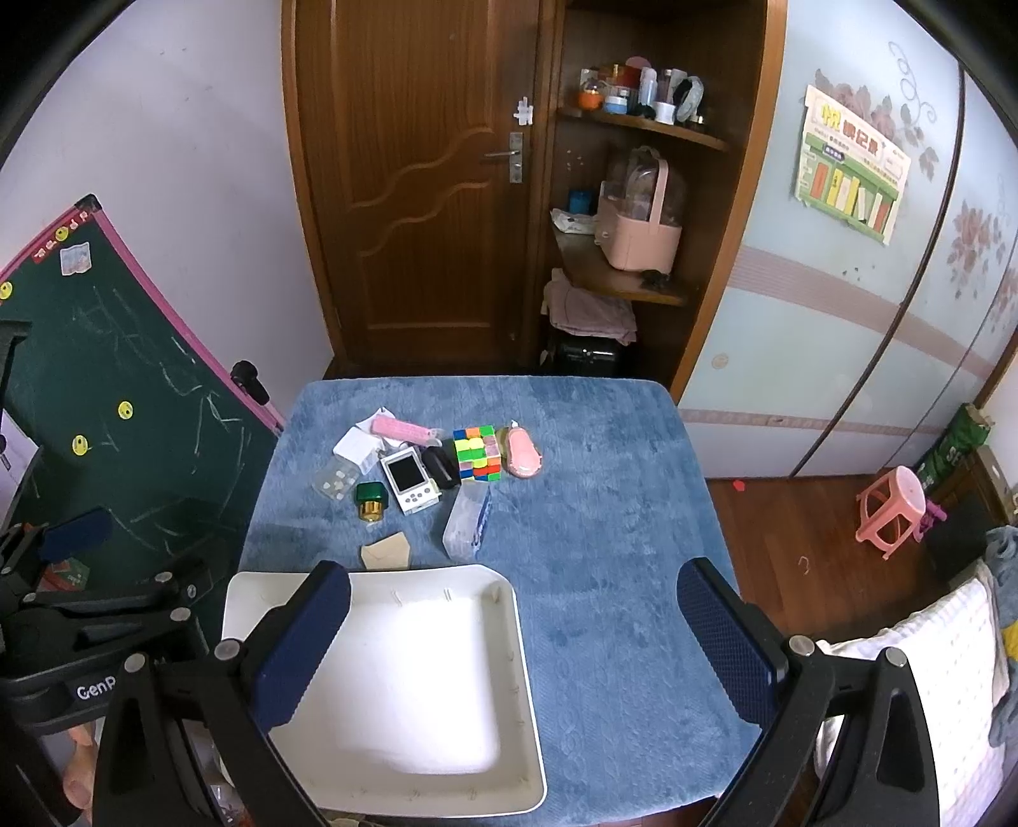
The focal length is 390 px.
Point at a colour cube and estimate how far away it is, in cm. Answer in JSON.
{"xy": [478, 457], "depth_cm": 49.3}
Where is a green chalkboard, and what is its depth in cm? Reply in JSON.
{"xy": [182, 409], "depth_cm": 48.6}
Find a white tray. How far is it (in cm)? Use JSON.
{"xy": [415, 713], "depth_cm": 33.7}
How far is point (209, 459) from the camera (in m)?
0.534
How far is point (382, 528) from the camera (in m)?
0.476
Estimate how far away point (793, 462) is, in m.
1.305
